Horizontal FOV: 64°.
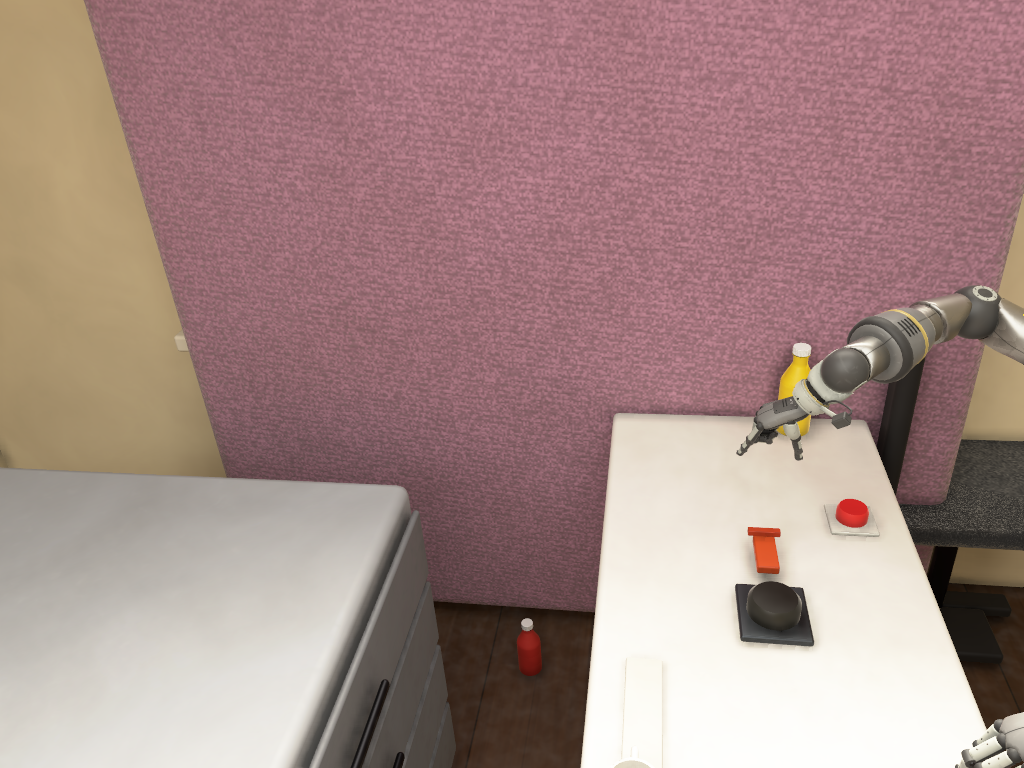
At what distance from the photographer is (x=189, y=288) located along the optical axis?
2.042m

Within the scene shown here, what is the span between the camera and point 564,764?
2062mm

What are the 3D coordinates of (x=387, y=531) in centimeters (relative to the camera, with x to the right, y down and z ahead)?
(-24.1, 28.6, 158.0)

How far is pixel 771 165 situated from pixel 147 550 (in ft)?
4.770

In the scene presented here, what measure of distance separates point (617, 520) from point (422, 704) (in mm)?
578

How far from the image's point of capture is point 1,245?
2423mm

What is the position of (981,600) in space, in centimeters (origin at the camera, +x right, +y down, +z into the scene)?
(136.6, 63.0, 237.2)

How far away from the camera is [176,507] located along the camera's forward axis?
167.4 cm

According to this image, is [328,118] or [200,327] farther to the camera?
[200,327]

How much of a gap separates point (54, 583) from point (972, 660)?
225.0cm

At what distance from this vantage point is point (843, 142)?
1.627 meters

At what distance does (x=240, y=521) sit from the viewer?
5.317 ft

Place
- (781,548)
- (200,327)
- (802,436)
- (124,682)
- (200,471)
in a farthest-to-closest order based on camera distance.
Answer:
1. (200,471)
2. (200,327)
3. (802,436)
4. (781,548)
5. (124,682)

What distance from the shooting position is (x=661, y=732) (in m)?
1.236

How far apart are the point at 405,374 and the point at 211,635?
2.847ft

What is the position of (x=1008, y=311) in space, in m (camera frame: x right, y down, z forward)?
(0.844, -0.123, 1.386)

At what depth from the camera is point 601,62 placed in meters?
1.622

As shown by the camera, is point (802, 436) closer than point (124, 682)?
No

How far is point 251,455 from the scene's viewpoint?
2.290m

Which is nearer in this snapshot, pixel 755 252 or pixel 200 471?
pixel 755 252

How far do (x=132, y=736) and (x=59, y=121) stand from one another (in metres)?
1.708

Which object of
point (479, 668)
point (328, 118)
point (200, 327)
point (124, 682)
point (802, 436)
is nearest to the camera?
point (124, 682)

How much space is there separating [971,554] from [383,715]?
187.3cm
